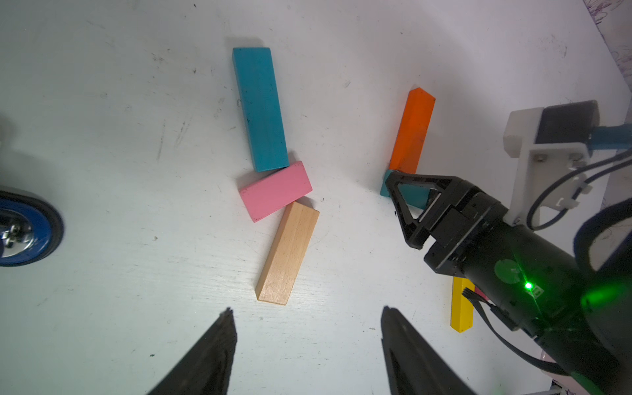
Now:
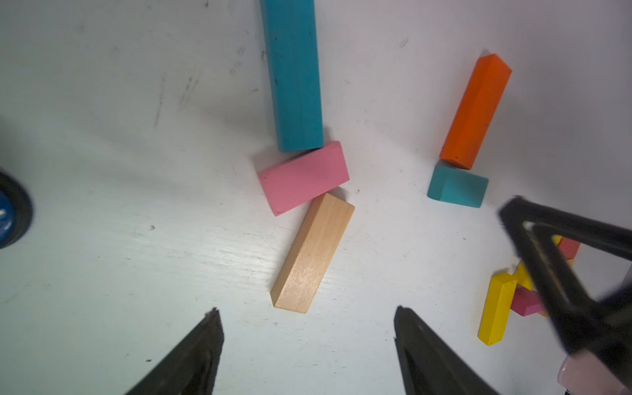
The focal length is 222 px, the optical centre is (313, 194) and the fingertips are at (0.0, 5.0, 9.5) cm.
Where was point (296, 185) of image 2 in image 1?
[269, 197]
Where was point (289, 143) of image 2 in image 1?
[262, 164]
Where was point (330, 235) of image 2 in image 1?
[301, 236]
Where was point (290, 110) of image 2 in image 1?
[260, 140]
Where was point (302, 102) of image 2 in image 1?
[269, 134]
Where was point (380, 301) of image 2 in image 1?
[353, 294]
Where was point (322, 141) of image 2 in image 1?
[288, 161]
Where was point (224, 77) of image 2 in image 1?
[209, 120]
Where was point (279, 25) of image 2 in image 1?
[248, 82]
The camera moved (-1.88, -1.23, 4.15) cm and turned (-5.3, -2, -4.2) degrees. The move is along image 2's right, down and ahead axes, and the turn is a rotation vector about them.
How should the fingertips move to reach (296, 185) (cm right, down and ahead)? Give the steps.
Same point in image 1: (269, 197)
Lens distortion: small
With the camera's turn undone = (269, 197) rotated by (5.3, 2, 4.2) degrees = (278, 174)
Parallax in x = 278 - 296 = -18 px
Pixels from centre = 278 - 313 = -35 px
Depth = (focal length · move right - pixels from centre · move ahead) / parallax = (222 · (-1.88) - (-35) · 4.15) / (-18) = (-417.36 - (-145.25)) / (-18) = -272.11 / (-18) = 15.1 cm
Right of the camera = (x - centre x) · depth / focal length = (296 - 313) · 15.1 / 222 = -1.2 cm
Down from the camera = (y - centre y) · depth / focal length = (185 - 194) · 15.1 / 222 = -0.6 cm
From the fingertips = (right, down, depth) - fingertips = (-1.2, -0.6, 15.1) - (0.0, 5.0, 9.5) = (-1.2, -5.6, 5.6) cm
Is that point where the fingertips would close? no
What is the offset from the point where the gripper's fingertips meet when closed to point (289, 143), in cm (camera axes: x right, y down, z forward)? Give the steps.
Same point in image 1: (262, 164)
Lens distortion: small
With the camera's turn undone = (262, 164) rotated by (5.3, 2, 4.2) degrees = (272, 140)
Parallax in x = 272 - 289 = -17 px
Pixels from centre = 272 - 313 = -41 px
Depth = (focal length · move right - pixels from centre · move ahead) / parallax = (222 · (-1.88) - (-41) · 4.15) / (-17) = (-417.36 - (-170.15)) / (-17) = -247.21 / (-17) = 14.5 cm
Right of the camera = (x - centre x) · depth / focal length = (289 - 313) · 14.5 / 222 = -1.6 cm
Down from the camera = (y - centre y) · depth / focal length = (143 - 194) · 14.5 / 222 = -3.3 cm
From the fingertips = (right, down, depth) - fingertips = (-1.6, -3.3, 14.5) - (0.0, 5.0, 9.5) = (-1.6, -8.3, 5.0) cm
Is that point where the fingertips would close? no
